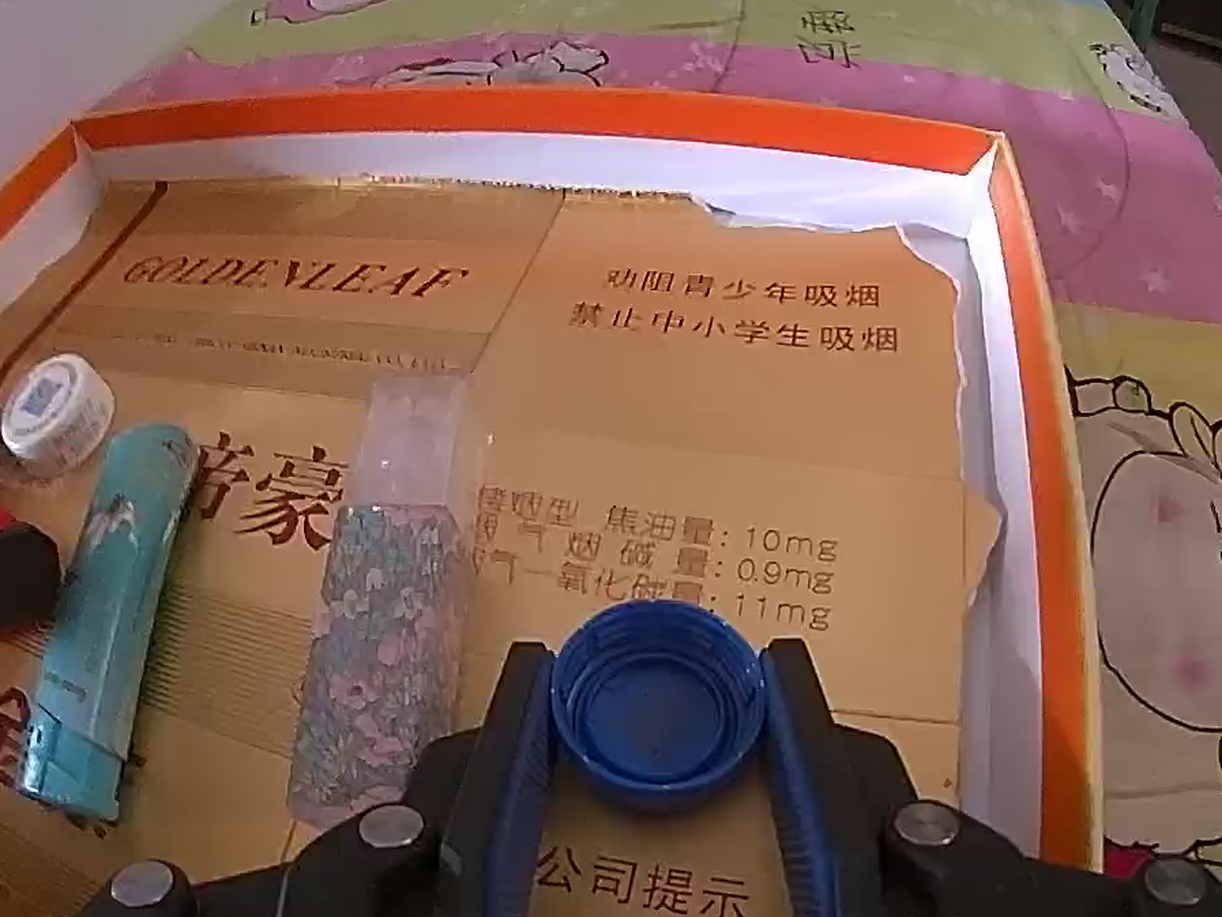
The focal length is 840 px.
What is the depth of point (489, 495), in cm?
15.4
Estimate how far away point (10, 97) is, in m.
0.273
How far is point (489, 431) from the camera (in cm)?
16.5
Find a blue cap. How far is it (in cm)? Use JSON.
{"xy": [657, 706], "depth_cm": 11.8}
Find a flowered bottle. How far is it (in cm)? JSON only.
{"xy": [384, 615], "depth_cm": 11.8}
